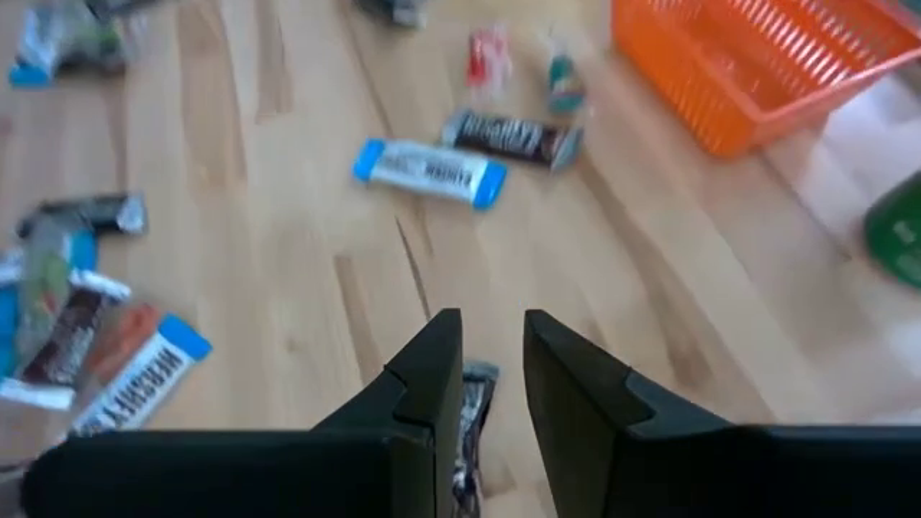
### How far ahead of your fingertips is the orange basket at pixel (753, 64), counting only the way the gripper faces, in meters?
around 0.249 m

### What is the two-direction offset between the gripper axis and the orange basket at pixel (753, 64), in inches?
7.5 in to the right and 2.7 in up

